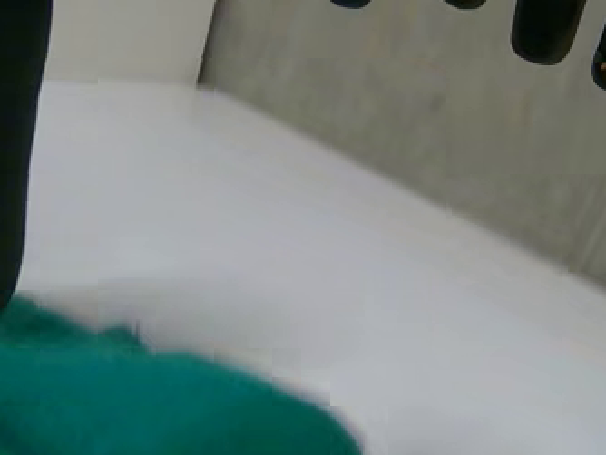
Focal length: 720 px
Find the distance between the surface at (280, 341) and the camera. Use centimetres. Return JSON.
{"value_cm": 41.2}

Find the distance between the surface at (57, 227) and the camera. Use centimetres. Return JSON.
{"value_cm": 46.9}

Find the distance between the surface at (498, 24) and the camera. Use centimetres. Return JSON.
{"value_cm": 71.6}

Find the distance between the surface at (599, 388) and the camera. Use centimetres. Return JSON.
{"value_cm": 46.9}

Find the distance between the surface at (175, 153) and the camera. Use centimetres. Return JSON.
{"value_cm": 68.1}

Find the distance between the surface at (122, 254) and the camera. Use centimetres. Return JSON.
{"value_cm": 45.8}

